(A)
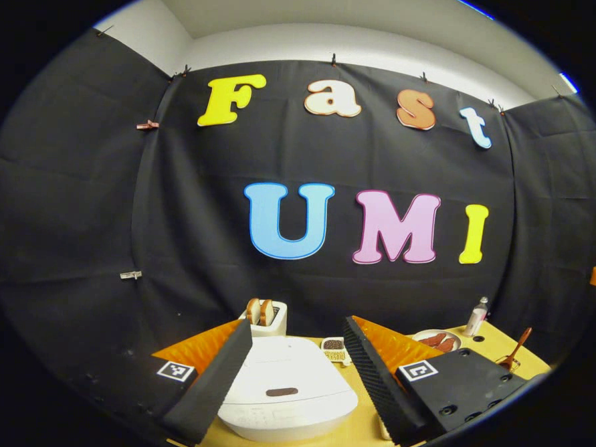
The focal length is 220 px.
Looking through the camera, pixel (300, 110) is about 781 mm away.
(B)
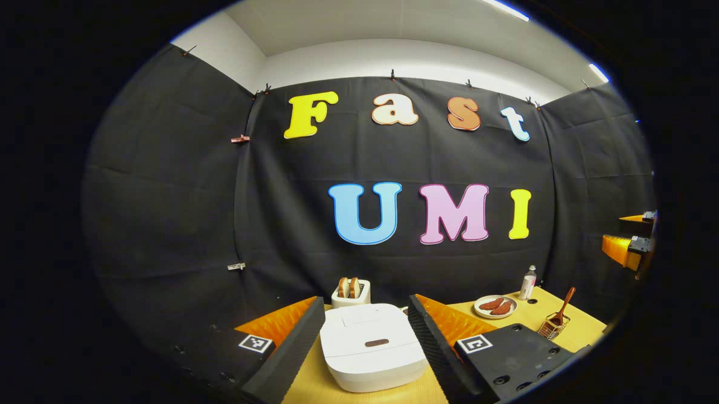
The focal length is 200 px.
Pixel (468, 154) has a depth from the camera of 816 mm.
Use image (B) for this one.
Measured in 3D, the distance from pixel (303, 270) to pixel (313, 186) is 469 mm.
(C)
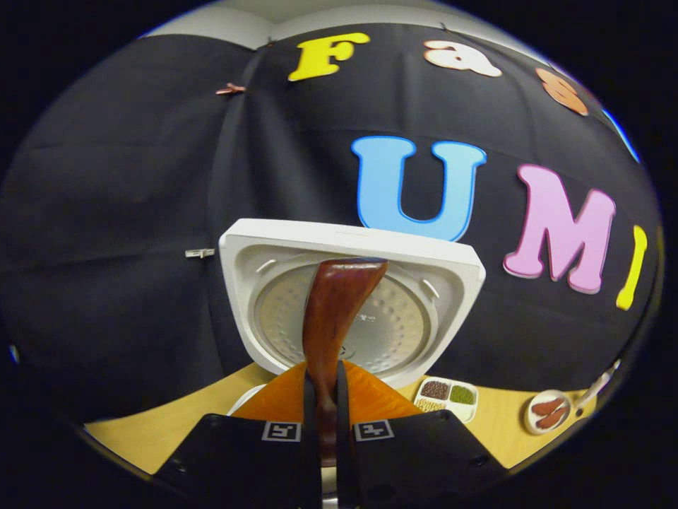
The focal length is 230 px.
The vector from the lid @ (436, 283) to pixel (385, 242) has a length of 60 mm.
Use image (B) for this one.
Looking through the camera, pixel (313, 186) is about 894 mm away.
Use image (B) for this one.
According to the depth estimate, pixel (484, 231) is 764 mm from the camera.
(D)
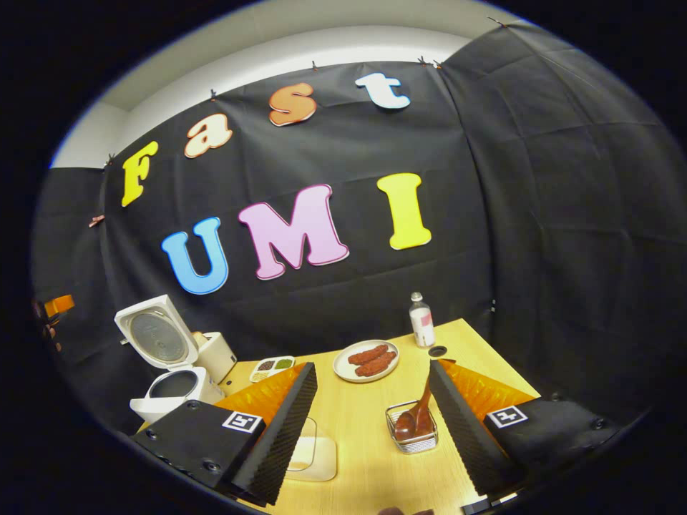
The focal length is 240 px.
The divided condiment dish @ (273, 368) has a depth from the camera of 701 mm.
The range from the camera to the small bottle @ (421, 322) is 588 mm.
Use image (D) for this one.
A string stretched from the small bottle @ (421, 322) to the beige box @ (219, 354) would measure 754 mm.
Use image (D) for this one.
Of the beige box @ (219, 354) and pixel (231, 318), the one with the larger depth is pixel (231, 318).
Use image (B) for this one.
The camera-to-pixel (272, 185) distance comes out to 892 mm.
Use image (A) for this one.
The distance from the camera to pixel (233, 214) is 784 mm.
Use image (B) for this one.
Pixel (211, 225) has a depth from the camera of 686 mm.
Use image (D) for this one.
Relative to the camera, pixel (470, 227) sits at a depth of 808 mm.
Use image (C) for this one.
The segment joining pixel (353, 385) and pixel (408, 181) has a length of 528 mm.
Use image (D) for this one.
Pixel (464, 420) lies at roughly 61 mm from the camera.
